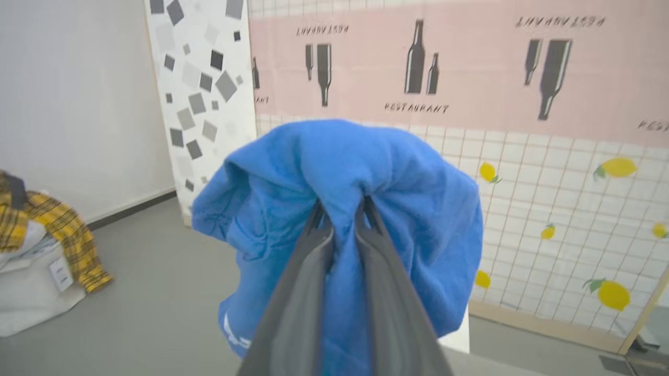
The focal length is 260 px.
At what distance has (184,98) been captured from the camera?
1034mm

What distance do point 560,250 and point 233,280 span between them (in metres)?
1.088

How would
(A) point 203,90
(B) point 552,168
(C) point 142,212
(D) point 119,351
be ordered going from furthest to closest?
(C) point 142,212 > (A) point 203,90 > (D) point 119,351 > (B) point 552,168

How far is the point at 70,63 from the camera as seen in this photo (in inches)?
42.68

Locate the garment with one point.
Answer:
(418, 219)

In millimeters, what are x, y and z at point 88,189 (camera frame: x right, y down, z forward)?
(-1236, 60, 1253)

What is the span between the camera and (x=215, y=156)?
1.070m

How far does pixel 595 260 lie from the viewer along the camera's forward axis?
64.1cm

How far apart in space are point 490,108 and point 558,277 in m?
0.520

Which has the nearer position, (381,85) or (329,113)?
(381,85)

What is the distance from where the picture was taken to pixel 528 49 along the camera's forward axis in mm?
575

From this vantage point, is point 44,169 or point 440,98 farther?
point 44,169

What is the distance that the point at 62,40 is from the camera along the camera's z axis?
104.1cm

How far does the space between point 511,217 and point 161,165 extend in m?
1.790

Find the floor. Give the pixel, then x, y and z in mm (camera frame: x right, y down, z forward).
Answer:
[136, 292], at (-738, 435, 938)

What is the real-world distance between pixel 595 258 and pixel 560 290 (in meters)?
0.133

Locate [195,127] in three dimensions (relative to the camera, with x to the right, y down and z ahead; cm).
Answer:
(-57.1, -21.5, 106.0)

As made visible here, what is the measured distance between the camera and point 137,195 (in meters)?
1.480

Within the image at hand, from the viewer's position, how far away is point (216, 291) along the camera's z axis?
0.951m
